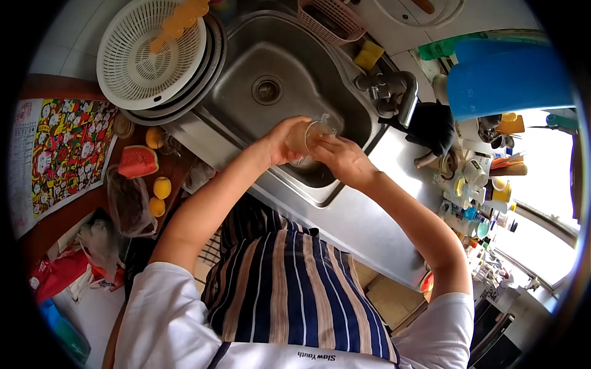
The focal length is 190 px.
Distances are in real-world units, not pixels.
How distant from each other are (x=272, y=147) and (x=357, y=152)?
158mm

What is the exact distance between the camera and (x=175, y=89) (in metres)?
0.25

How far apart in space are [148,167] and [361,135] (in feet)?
2.24

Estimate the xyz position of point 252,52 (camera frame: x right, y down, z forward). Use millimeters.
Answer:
(-148, -426, 527)

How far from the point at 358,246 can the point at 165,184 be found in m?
0.70

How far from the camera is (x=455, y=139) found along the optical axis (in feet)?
1.49

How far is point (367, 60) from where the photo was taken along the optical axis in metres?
0.43

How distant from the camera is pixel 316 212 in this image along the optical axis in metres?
0.57

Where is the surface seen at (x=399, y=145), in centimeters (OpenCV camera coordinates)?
(61.9, -18.9, 99.0)

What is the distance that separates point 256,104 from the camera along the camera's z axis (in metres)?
0.60

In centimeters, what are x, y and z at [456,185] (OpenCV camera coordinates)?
(56.3, 2.8, 48.3)

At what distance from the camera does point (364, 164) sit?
330 millimetres

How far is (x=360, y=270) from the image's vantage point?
1761 millimetres

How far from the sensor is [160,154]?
0.50m

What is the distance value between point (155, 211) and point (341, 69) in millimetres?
737

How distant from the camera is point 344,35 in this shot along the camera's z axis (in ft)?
1.32
